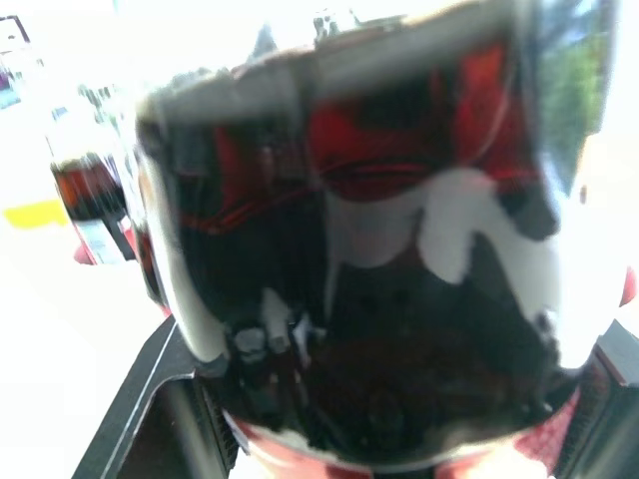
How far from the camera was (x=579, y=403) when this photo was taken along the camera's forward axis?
62 millimetres

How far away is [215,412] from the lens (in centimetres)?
6.5

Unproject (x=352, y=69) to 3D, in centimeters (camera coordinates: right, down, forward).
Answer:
(0.5, -2.2, 5.1)

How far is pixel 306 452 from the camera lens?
0.062 metres

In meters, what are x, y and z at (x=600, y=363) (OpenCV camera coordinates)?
(0.043, 0.019, 0.060)

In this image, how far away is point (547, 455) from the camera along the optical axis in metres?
0.065

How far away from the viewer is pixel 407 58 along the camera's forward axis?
0.050 metres

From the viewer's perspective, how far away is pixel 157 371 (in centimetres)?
6.1

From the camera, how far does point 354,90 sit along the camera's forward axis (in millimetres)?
51

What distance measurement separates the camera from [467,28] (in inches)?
1.98

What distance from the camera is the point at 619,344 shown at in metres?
0.061
